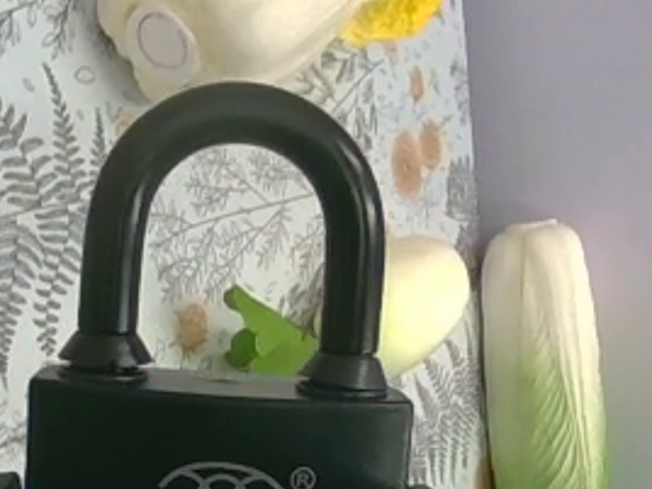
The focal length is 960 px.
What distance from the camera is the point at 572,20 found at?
27.08 inches

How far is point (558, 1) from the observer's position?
69.1 cm

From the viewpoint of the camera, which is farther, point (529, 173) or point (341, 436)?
point (529, 173)

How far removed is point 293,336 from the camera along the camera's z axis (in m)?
0.398

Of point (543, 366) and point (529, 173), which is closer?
point (543, 366)

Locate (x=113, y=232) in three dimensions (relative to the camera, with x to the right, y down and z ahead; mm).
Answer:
(-29, -2, 130)

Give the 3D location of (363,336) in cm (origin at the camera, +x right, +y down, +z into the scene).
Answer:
(0.5, 1.3, 13.3)

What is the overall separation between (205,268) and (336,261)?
0.276 meters

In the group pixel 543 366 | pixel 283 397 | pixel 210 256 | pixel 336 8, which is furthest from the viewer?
pixel 543 366

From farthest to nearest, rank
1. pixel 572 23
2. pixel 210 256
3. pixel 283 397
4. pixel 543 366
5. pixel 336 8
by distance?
pixel 572 23
pixel 543 366
pixel 210 256
pixel 336 8
pixel 283 397

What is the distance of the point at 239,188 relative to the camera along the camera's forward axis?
431 mm

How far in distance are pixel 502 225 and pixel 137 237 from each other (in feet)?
1.956

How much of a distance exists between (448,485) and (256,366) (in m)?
0.287

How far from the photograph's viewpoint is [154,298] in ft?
1.223

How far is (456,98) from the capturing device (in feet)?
2.190

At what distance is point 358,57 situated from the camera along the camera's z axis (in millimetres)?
544

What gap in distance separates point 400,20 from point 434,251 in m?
0.120

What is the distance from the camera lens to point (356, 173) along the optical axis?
134mm

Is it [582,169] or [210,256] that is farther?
[582,169]

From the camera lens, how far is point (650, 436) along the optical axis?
67.7 cm

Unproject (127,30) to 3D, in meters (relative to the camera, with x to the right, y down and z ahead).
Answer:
(-0.070, -0.074, 0.342)

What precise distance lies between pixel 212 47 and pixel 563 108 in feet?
1.357

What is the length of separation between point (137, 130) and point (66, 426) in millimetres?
41
